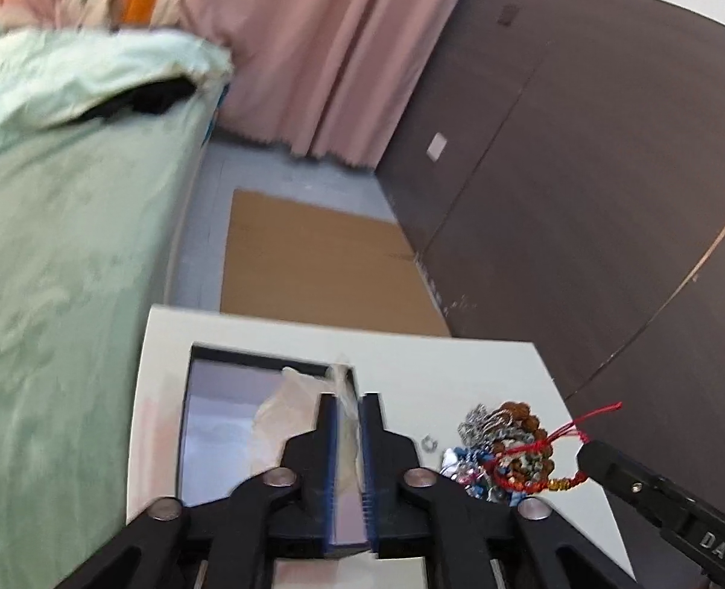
Relative to point (114, 67), how far back does point (626, 437) sit? (in m)
around 0.112 m

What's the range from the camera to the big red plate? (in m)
The camera can't see the big red plate from here.

what's the real distance point (353, 295) to point (408, 298)
(in m)
around 0.195 m

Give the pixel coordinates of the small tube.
I can't tell, because I don't see any small tube.

